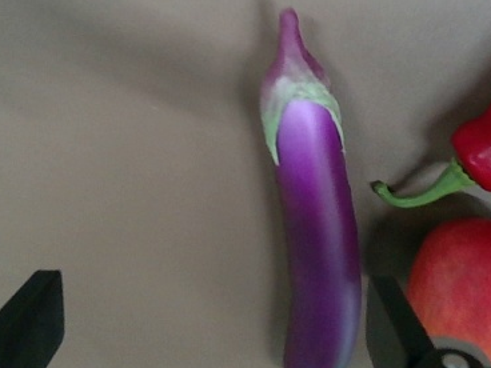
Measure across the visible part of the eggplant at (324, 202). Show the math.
True size ≈ 3.4 cm
Endpoints: (283, 207), (351, 200)
Size in pixels = √((351 − 283)² + (207 − 200)²) = 68 px
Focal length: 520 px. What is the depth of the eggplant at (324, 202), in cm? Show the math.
Distance = focal length × true size ÷ size in pixels = 520 × 3.4 ÷ 68 = 26.0 cm
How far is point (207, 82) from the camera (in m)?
0.27
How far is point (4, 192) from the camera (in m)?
0.31
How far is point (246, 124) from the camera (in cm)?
27.9
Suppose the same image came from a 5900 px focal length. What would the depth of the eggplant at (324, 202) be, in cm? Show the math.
Distance = focal length × true size ÷ size in pixels = 5900 × 3.4 ÷ 68 = 295.0 cm
